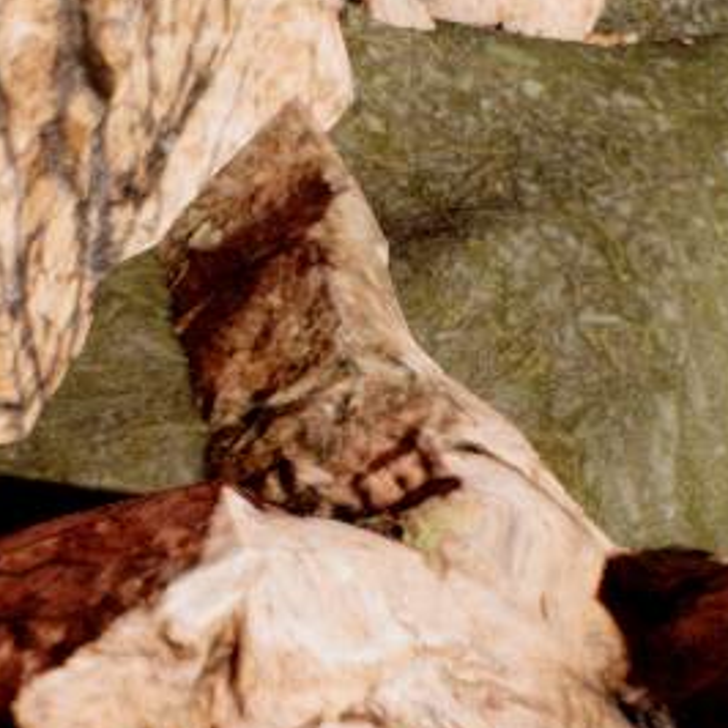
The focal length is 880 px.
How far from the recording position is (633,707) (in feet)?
44.5

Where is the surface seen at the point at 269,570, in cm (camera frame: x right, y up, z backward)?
(-107, -240, -1020)

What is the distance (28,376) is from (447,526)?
720 centimetres

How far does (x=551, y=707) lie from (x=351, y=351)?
714 cm

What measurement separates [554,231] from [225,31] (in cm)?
897

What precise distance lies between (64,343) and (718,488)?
1428 cm

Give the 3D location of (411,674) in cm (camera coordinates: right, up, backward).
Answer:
(64, -402, -1127)

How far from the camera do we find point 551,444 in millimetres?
17853

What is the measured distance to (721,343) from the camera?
21857mm

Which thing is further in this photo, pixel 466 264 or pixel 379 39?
pixel 379 39

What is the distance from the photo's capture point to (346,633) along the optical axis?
1080 centimetres

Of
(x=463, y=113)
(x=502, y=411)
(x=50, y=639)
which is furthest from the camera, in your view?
(x=463, y=113)

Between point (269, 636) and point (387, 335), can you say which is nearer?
point (269, 636)

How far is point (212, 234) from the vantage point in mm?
19396

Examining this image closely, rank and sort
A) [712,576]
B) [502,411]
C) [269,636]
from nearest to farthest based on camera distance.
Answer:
[269,636] < [712,576] < [502,411]

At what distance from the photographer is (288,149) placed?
20980 millimetres

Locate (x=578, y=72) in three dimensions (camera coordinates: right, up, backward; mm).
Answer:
(7207, 9705, -28912)

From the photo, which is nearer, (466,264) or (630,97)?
(466,264)

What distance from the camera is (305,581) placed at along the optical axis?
34.8 feet

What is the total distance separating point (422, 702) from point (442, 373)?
8.14 metres

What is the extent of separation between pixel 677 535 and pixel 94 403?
12.1m

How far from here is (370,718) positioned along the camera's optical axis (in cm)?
1021

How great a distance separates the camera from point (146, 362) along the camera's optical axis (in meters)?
16.8
